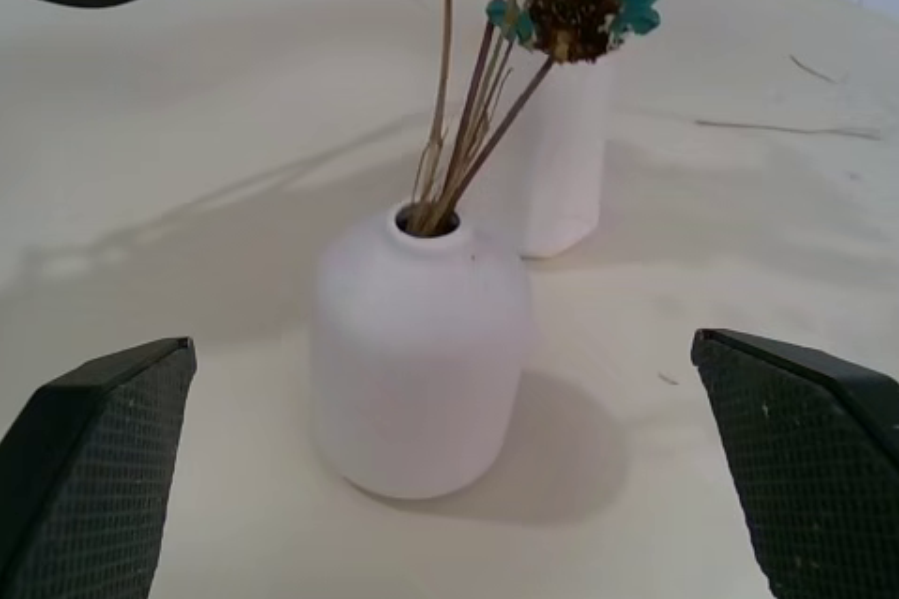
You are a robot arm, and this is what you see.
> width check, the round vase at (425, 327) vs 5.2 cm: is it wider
Yes
